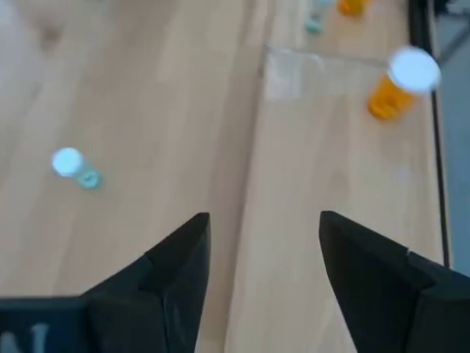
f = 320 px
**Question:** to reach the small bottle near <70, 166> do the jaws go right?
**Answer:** no

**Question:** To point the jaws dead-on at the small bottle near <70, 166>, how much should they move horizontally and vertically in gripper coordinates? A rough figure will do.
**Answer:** left 7 inches / down 2 inches

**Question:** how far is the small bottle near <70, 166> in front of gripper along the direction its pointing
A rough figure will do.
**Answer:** 8 inches

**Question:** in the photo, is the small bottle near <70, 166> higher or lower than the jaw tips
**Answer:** higher

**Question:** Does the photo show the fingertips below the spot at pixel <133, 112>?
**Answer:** yes

